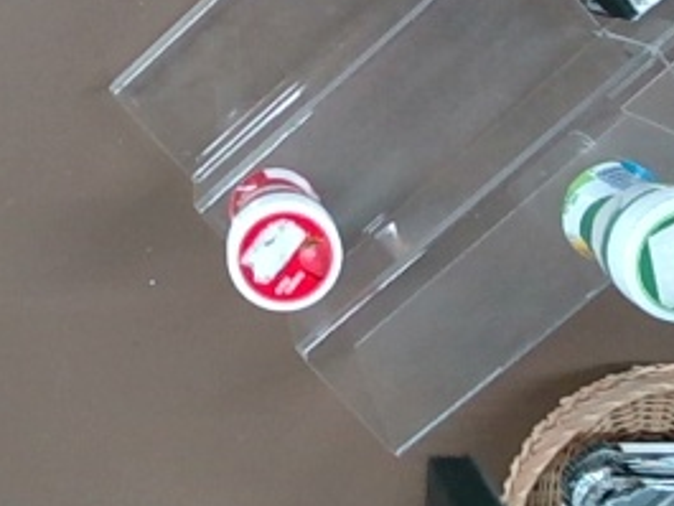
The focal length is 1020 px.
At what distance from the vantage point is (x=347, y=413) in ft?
2.255

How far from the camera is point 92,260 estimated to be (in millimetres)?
636

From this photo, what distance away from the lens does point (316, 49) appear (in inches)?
24.19

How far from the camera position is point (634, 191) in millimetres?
416

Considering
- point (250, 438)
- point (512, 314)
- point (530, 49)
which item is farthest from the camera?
point (250, 438)

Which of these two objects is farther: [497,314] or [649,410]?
[649,410]

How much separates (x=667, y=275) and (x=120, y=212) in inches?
13.62

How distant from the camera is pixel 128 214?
0.631 m

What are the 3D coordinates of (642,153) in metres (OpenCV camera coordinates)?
(0.158, -0.053, 0.550)

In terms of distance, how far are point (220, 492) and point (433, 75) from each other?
12.12 inches

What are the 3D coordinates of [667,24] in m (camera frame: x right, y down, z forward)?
(0.183, -0.129, 0.580)

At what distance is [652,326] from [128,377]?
1.115ft

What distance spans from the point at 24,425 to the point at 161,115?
22.7 cm

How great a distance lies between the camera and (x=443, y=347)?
0.582 metres

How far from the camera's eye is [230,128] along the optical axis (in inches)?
24.40

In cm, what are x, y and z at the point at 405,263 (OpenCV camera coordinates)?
(4.0, 0.5, 61.6)

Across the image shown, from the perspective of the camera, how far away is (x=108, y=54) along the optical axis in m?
0.600

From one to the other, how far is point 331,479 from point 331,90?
26.0 cm

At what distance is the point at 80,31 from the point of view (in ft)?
1.950

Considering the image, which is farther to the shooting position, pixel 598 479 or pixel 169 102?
pixel 598 479

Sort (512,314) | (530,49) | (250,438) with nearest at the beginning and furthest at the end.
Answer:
(512,314) → (530,49) → (250,438)

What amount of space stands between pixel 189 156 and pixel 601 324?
0.289m

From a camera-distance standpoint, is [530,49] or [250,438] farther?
[250,438]
